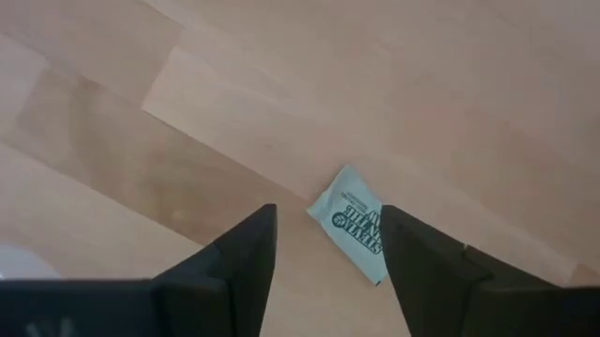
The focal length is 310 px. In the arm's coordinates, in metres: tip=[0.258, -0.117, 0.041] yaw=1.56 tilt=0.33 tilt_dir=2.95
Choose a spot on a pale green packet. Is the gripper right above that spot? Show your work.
Pale green packet: pixel (344, 210)
Spot straight below the gripper: (313, 198)
Error right in the picture ≈ 0.017 m
Error up in the picture ≈ -0.007 m
Picture right, in the arm's axes = (cos(yaw), sin(yaw)) = (cos(1.56), sin(1.56)) = (0.011, 1.000)
Picture up, in the arm's axes = (-sin(yaw), cos(yaw)) = (-1.000, 0.011)
Move = error right × picture right + error up × picture up = 0.017 × (0.011, 1.000) + (-0.007) × (-1.000, 0.011) = (0.007, 0.017) m
Goal = tip + move = (0.258, -0.117) + (0.007, 0.017) = (0.265, -0.100) m
Length of the move = √(0.007² + 0.017²) = 0.018 m
Lined up (within 0.02 m)? 0.018 < 0.02, so yes
